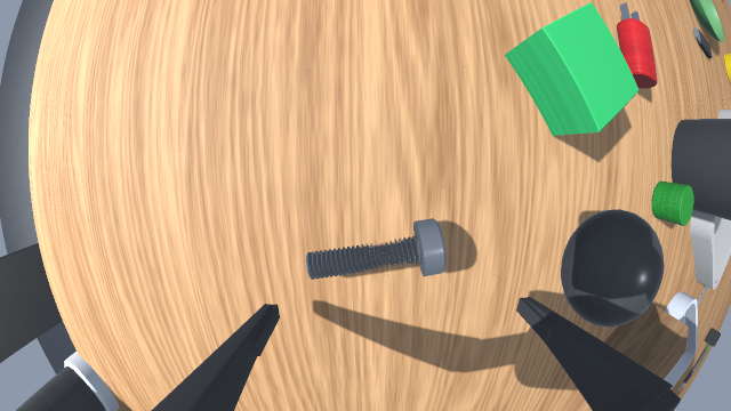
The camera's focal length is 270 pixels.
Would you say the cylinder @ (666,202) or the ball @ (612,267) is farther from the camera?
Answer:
cylinder
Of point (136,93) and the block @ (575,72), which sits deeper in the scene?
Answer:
point (136,93)
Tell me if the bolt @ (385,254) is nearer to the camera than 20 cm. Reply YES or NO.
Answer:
YES
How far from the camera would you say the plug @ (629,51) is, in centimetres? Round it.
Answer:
8
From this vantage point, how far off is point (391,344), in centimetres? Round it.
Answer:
13
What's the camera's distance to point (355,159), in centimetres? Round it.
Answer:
11
